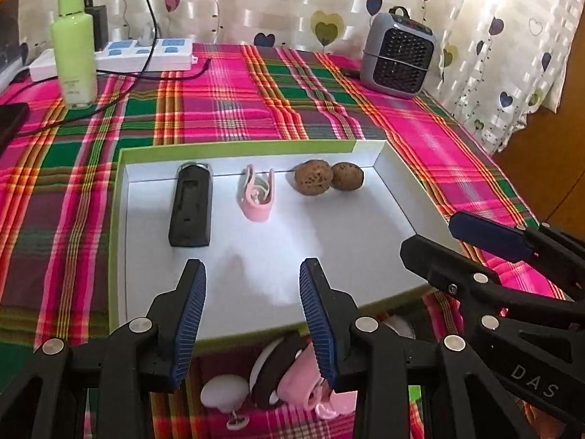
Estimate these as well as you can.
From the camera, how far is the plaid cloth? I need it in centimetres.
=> 16.9 centimetres
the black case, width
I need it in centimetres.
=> 2.7 centimetres
